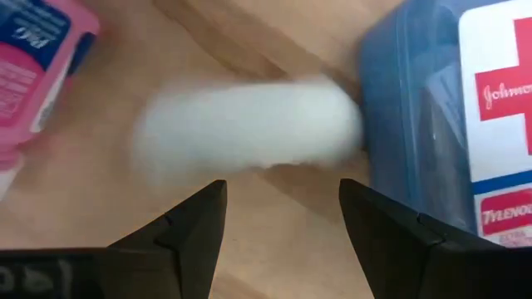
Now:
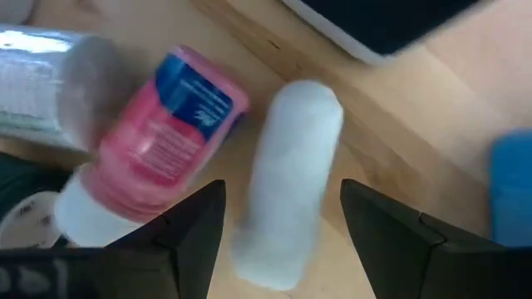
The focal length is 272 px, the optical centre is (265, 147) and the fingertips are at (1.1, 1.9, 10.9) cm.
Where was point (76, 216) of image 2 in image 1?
out of view
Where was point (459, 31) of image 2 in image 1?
out of view
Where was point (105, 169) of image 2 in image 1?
out of view
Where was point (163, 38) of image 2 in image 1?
out of view
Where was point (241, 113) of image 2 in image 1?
[87, 32]
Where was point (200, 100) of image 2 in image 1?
[16, 12]
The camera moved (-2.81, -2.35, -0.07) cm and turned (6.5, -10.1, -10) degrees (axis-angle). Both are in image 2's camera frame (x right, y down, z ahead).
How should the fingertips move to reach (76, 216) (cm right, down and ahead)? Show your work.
Match in image 1: out of view, so can't triangulate
Depth ≈ 9.7 cm
Right of the camera = (x - centre x) * depth / focal length = (76 - 265) * 9.7 / 272 = -6.7 cm
Down from the camera = (y - centre y) * depth / focal length = (216 - 147) * 9.7 / 272 = 2.5 cm
From the fingertips = (right, down, depth) - fingertips = (-6.7, 2.5, 9.7) - (1.1, 1.9, 10.9) = (-7.8, 0.6, -1.2) cm
Would closing now pinch that exact spot? no
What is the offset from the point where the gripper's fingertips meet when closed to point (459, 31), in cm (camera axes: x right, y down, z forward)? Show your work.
Match in image 1: out of view, so can't triangulate
Depth ≈ 11.9 cm
Right of the camera ≈ 8.6 cm
Down from the camera ≈ -5.2 cm
From the fingertips = (right, down, depth) - fingertips = (8.6, -5.2, 11.9) - (1.1, 1.9, 10.9) = (7.5, -7.1, 1.0) cm
Would closing now pinch that exact spot? no
